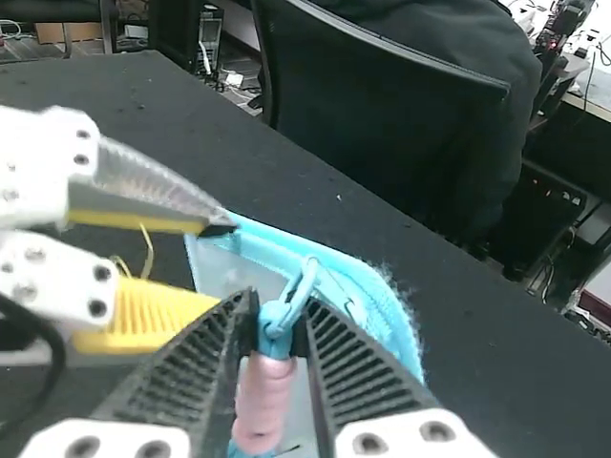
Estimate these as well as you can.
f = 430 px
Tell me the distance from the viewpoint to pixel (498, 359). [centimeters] 38.3
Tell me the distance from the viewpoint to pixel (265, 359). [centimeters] 12.5
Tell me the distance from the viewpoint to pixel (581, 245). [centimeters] 166.2
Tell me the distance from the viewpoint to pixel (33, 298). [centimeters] 10.7
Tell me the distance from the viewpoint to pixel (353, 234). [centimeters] 45.4
